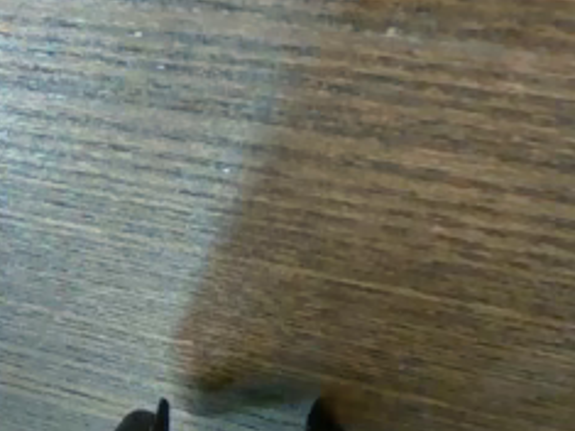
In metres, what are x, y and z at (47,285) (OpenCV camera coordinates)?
(-0.029, 0.008, 0.095)

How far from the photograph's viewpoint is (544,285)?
75 mm

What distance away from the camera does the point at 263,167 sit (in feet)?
0.25

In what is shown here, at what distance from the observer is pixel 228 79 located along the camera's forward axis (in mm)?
71

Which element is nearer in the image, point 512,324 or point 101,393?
point 512,324

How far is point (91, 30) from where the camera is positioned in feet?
0.24

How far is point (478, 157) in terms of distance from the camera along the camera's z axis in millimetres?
69

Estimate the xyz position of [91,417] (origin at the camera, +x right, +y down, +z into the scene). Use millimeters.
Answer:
(-27, 27, 109)

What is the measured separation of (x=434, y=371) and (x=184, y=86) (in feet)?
0.13

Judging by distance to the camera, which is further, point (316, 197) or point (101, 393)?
point (101, 393)

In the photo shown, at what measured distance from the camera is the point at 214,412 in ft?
0.33

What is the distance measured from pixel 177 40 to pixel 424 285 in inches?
1.32

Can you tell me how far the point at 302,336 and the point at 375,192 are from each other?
0.02 metres

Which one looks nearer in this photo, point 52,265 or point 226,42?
point 226,42

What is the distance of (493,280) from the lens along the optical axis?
7.7cm

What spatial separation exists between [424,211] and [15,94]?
42 mm

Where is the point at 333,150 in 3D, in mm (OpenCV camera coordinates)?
(4, -6, 73)

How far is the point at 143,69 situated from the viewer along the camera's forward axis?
0.07 metres

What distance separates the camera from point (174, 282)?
3.49 inches

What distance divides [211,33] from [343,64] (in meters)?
0.01
